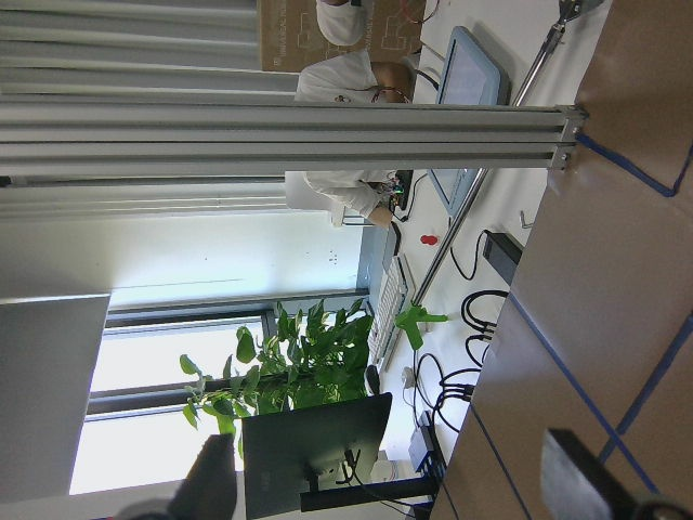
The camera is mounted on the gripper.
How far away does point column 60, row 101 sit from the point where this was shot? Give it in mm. 423 mm
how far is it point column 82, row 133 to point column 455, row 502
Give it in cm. 86.0 cm
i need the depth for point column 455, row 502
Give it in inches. 36.6 in
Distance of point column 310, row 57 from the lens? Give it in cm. 277.6 cm
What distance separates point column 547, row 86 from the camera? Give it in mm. 711 mm
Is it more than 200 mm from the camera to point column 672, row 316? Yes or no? Yes
